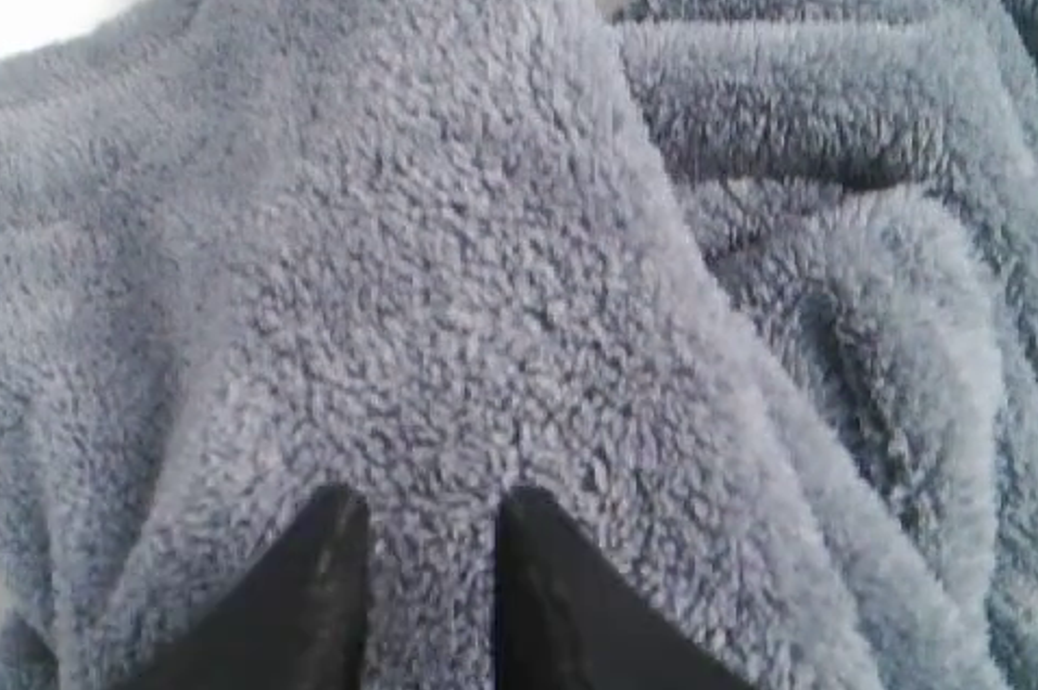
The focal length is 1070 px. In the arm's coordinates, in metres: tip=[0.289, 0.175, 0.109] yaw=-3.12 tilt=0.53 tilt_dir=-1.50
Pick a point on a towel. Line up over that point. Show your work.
Towel: at (735, 265)
Spot straight below the gripper: (428, 566)
Offset right in the picture ≈ 0.051 m
Offset up in the picture ≈ 0.054 m
Picture right, in the arm's axes = (cos(yaw), sin(yaw)) = (cos(-3.12), sin(-3.12)) = (-1.000, -0.022)
Picture up, in the arm's axes = (-sin(yaw), cos(yaw)) = (0.022, -1.000)
Move = offset right · picture right + offset up · picture up = 0.051 · (-1.000, -0.022) + 0.054 · (0.022, -1.000) = (-0.050, -0.055) m
Target = tip + move = (0.289, 0.175) + (-0.050, -0.055) = (0.239, 0.120) m
Length of the move = √((-0.050)² + (-0.055)²) = 0.074 m
Lined up before moving (within 0.02 m)? 0.074 ≥ 0.02, so no
